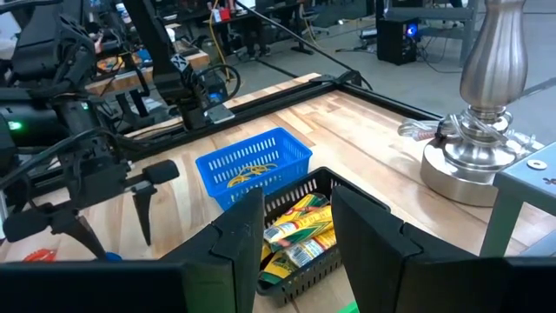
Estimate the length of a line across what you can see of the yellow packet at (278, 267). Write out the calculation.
True size ≈ 3.1 cm
Endpoints: (265, 280), (288, 259)
Apparent size = sqrt((288 - 265)^2 + (280 - 259)^2) = 31 px
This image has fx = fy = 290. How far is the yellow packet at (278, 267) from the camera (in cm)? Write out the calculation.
Distance from the camera = focal length * true size / apparent size = 290 * 3.1 / 31 = 29.0 cm
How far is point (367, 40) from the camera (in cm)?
385.6
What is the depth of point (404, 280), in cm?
5.7
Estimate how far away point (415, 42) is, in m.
3.115
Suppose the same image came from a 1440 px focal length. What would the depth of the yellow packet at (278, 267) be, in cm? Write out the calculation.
Distance from the camera = focal length * true size / apparent size = 1440 * 3.1 / 31 = 144.0 cm
